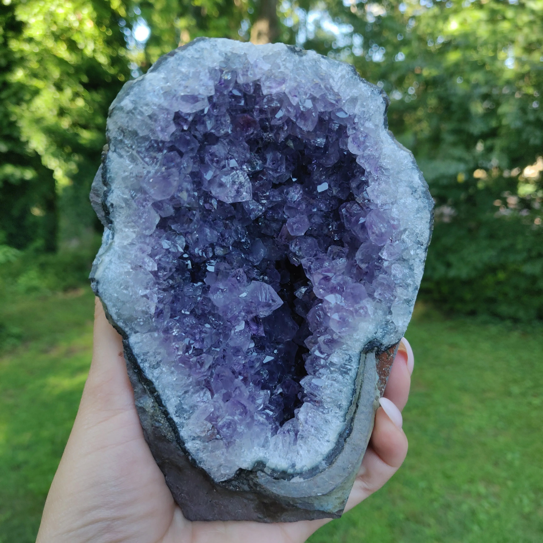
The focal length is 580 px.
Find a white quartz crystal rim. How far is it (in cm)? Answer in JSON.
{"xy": [132, 221], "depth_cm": 20.1}
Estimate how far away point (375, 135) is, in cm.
21.0
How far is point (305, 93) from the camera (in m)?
0.206
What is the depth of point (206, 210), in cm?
22.5
